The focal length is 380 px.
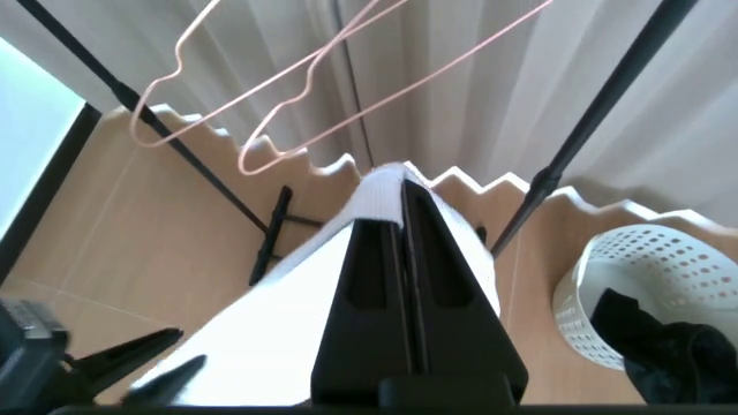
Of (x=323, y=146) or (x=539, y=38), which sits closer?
(x=539, y=38)

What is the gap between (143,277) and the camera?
1433 mm

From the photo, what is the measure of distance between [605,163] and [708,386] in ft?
1.98

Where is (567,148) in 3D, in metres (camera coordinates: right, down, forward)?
(0.237, -0.069, 0.439)

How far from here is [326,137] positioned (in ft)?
4.39

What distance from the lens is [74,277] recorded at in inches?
57.54

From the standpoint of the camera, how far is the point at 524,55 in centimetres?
78.2

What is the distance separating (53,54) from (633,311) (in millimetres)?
2191

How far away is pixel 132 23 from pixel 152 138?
72.6 cm

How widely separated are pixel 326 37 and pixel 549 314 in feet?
3.53

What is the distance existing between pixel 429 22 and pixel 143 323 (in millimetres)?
1380

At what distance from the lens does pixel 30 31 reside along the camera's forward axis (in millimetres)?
1264

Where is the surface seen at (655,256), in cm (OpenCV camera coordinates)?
(84.2, 14.5, 108.4)

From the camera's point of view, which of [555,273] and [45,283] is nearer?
[555,273]

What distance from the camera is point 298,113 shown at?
1190mm

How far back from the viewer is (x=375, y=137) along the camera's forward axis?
4.061 feet

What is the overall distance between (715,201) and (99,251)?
2167 millimetres

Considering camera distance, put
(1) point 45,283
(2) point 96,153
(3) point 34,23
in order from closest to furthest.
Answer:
(3) point 34,23 < (1) point 45,283 < (2) point 96,153

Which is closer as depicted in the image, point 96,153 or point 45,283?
point 45,283

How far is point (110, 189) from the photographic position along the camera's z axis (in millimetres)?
1605

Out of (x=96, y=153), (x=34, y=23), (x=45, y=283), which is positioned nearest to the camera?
(x=34, y=23)

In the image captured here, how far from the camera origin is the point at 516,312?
123.5cm

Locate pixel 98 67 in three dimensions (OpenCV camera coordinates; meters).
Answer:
(-0.444, -0.231, 0.613)
